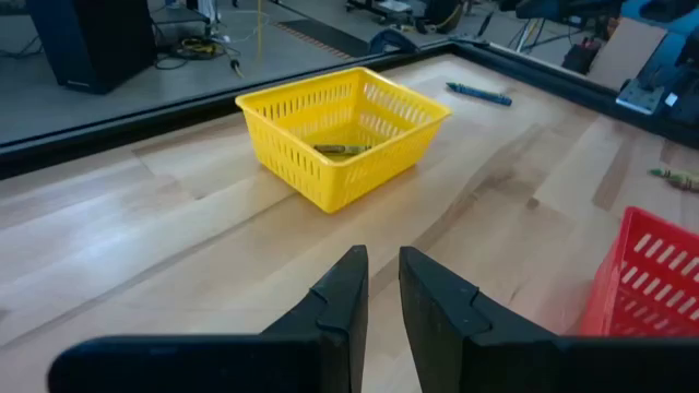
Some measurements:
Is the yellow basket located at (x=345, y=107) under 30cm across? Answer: yes
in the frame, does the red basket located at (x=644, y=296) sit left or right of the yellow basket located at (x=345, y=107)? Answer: right
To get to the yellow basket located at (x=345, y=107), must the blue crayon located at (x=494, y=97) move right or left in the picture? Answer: left
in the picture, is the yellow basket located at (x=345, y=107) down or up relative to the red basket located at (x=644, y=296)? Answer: up
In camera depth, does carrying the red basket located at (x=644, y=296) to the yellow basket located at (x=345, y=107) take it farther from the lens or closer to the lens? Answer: farther
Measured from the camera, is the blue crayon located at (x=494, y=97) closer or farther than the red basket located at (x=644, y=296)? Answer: farther
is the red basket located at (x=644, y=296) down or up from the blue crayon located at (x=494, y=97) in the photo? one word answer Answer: down
